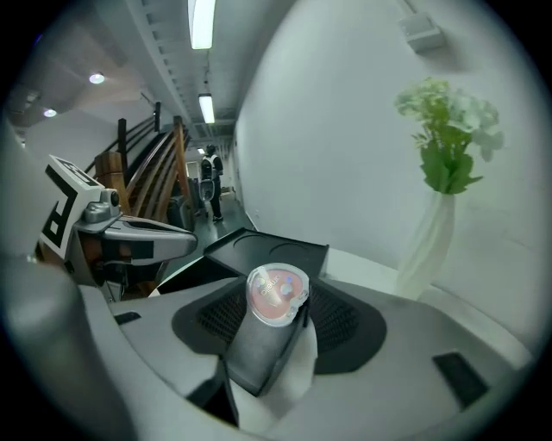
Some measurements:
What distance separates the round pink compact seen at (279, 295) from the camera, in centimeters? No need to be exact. roughly 9cm
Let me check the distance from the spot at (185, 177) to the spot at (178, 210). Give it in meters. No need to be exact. roughly 0.95m
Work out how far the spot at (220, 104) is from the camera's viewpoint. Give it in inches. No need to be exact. roughly 92in
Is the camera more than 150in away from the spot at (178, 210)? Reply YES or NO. NO
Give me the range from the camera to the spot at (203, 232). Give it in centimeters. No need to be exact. roughly 251cm
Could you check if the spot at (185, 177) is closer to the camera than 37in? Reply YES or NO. NO
